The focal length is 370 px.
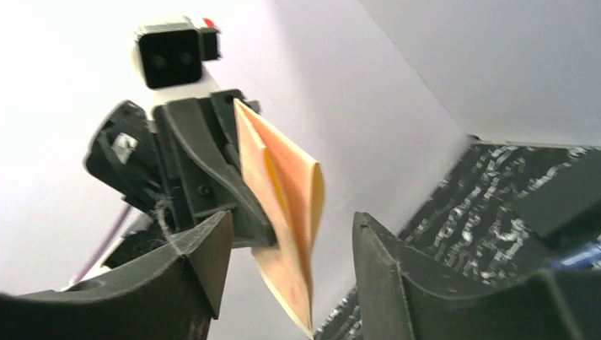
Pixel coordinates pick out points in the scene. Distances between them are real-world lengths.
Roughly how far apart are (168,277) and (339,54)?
78.5 cm

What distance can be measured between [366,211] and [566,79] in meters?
0.465

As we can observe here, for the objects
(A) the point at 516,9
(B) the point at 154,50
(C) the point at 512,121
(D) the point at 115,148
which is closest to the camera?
(B) the point at 154,50

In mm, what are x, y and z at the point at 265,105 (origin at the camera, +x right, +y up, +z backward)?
(-74, 134, -772)

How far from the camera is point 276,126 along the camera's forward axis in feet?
2.569

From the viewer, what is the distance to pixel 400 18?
766mm

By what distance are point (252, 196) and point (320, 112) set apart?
2.077 ft

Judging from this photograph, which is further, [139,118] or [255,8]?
[255,8]

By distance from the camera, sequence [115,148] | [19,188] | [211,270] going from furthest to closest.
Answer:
1. [19,188]
2. [115,148]
3. [211,270]

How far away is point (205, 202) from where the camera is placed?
0.238 m

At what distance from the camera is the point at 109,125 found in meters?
0.302

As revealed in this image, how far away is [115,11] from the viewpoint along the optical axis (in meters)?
0.681

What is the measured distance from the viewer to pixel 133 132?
30.2 cm

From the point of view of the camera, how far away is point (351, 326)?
28.94 inches

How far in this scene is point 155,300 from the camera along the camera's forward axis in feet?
0.235

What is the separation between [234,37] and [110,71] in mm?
242

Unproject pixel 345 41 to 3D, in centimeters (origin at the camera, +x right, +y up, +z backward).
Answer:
(9.9, 28.3, -80.8)

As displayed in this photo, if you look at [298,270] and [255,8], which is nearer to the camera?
[298,270]

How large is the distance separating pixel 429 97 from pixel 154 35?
76.7 cm

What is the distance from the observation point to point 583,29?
499mm

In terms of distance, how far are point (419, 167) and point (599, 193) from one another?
41.0cm

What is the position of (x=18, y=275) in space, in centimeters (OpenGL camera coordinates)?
(-52.0, -19.4, -67.5)

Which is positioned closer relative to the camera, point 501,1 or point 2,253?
point 501,1
